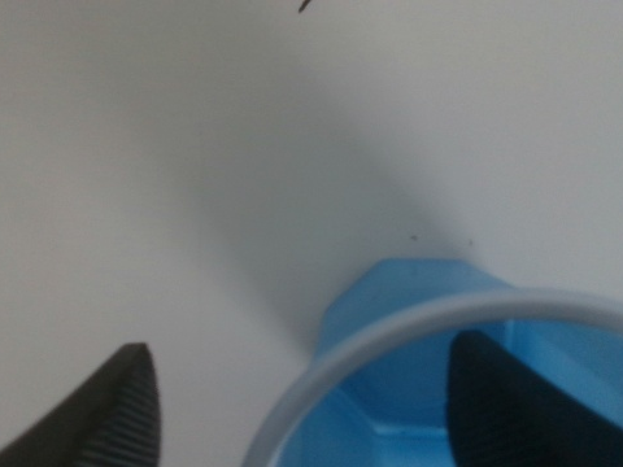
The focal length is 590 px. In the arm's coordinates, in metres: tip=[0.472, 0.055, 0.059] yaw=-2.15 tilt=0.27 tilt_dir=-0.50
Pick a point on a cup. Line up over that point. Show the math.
Cup: at (415, 330)
Going straight down, the gripper lands at: (305, 334)
Error right in the picture: about 0.028 m
Error up in the picture: about 0.003 m
Picture right, in the arm's axes = (cos(yaw), sin(yaw)) = (cos(-2.15), sin(-2.15)) = (-0.547, -0.837)
Picture up, in the arm's axes = (-sin(yaw), cos(yaw)) = (0.837, -0.547)
Move = error right * picture right + error up * picture up = 0.028 * (-0.547, -0.837) + 0.003 * (0.837, -0.547) = (-0.013, -0.025) m
Goal = tip + move = (0.472, 0.055) + (-0.013, -0.025) = (0.459, 0.030) m
Length of the move = sqrt((-0.013)^2 + (-0.025)^2) = 0.028 m
Already lined up (within 0.02 m)? 0.028 >= 0.02, so no
